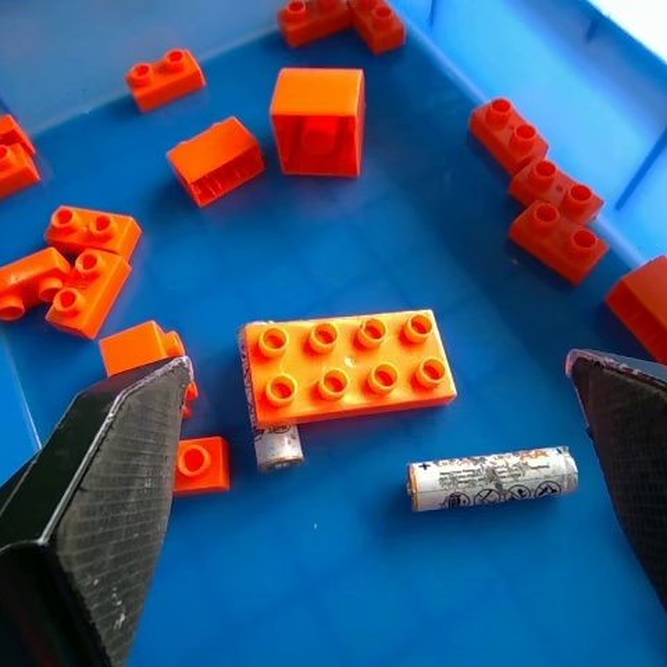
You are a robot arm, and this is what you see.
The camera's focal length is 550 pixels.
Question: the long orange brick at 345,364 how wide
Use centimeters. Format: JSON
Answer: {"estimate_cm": 3}

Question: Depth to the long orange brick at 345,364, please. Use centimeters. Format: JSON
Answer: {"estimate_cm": 17}

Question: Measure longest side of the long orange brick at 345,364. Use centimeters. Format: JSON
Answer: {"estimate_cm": 6}

